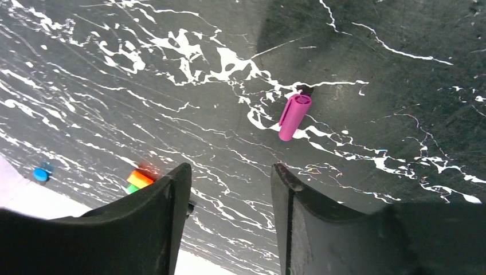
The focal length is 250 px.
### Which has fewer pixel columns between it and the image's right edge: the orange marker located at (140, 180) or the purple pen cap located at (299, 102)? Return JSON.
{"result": "the purple pen cap"}

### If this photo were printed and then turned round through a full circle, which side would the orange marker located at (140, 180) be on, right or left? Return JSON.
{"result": "left"}

